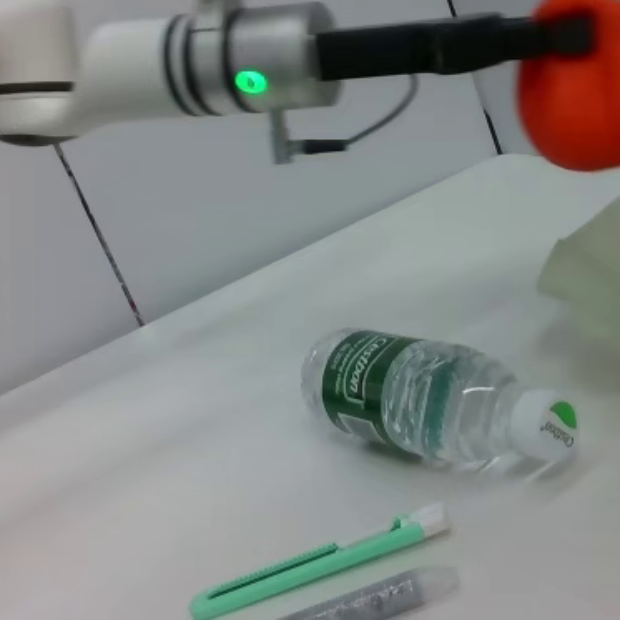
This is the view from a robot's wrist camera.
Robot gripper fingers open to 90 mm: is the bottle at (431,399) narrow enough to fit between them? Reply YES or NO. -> YES
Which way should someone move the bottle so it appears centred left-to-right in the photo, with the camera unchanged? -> left
